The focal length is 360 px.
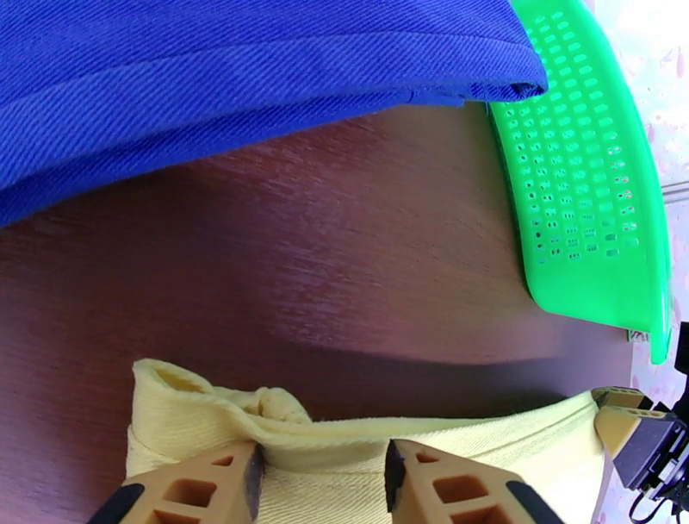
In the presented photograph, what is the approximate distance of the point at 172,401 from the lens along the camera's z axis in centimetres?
8.1

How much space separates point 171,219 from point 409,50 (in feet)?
0.262

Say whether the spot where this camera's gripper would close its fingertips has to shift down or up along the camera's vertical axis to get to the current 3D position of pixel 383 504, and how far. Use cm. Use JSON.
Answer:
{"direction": "down", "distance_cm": 3.0}

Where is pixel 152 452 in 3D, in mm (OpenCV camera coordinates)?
(-47, 48, 80)

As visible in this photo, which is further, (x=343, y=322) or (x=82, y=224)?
(x=343, y=322)

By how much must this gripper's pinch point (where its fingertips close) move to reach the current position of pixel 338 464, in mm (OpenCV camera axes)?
(1, 11, 10)

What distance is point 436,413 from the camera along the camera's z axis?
0.146 metres

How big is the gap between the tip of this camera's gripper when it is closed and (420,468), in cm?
2.7

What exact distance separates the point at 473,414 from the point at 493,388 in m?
0.020

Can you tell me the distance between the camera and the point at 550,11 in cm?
11.8

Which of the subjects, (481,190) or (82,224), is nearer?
(82,224)

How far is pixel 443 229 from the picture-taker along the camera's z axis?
0.518 ft

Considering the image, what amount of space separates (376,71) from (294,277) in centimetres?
6.7

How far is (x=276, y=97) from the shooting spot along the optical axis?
67 mm

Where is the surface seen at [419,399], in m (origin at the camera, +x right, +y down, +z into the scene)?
(0.038, 0.053, 0.141)

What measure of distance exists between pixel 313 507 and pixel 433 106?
0.182 metres

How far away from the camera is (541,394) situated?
0.675 feet

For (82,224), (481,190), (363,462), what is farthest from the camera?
(481,190)

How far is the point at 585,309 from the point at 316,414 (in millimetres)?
153

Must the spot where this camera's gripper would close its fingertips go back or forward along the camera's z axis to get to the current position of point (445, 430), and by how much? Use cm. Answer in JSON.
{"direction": "forward", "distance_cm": 3.0}

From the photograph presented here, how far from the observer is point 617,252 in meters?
0.124

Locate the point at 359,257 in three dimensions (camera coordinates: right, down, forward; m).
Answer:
(0.011, -0.005, 0.131)

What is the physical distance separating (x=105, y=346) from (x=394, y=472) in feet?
0.265

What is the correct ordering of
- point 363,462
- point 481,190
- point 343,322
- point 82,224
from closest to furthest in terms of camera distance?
point 82,224
point 363,462
point 343,322
point 481,190

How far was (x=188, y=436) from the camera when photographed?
0.083 meters

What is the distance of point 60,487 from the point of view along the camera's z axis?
67 mm

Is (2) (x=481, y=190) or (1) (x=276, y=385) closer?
(1) (x=276, y=385)
